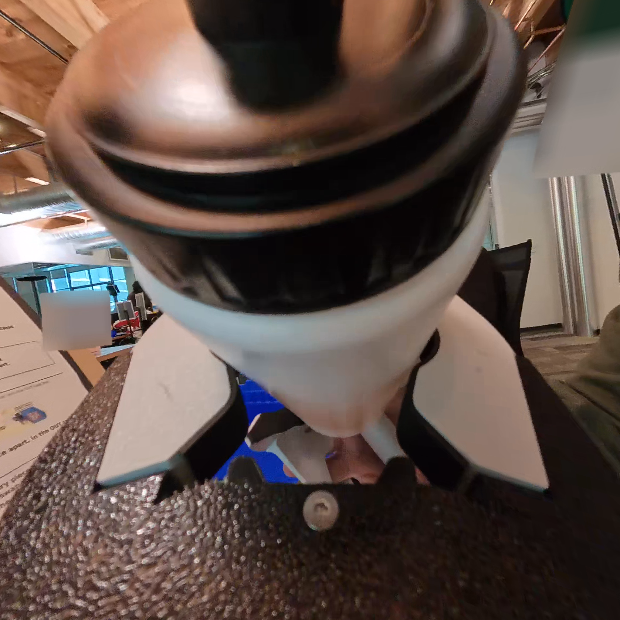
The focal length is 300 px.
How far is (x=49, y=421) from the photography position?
325 mm

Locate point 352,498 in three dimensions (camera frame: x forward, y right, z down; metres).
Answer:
(0.051, 0.007, 0.032)

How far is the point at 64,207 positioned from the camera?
14.047ft

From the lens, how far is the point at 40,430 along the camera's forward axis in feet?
1.022

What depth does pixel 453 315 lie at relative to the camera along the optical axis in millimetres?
98

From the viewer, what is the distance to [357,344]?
2.03 inches

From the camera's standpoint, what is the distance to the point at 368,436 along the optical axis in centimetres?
20.4

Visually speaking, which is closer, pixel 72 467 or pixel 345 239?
pixel 345 239

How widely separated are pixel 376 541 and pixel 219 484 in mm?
29

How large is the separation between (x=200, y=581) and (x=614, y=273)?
13.800 feet

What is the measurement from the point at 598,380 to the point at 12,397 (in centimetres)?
62.7

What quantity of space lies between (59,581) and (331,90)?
79mm

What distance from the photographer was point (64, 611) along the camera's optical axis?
4.2cm

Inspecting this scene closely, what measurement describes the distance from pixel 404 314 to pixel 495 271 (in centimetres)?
128.2

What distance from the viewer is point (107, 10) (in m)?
2.476

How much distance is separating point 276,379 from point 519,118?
434.0cm

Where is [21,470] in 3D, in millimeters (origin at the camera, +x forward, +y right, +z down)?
(279, -254, 142)

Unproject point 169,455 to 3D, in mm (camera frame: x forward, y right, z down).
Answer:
(62, -28, 29)

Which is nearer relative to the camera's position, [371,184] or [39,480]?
[371,184]

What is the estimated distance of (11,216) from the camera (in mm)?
4343

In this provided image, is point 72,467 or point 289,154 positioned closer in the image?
point 289,154
